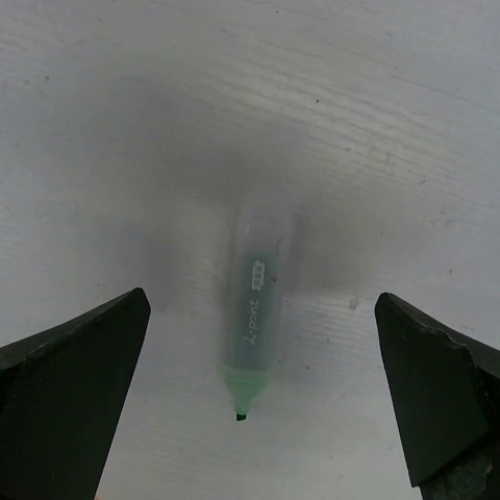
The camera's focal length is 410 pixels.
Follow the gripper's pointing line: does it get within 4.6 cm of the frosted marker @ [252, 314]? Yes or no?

yes

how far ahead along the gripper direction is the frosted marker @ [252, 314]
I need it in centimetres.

1.1

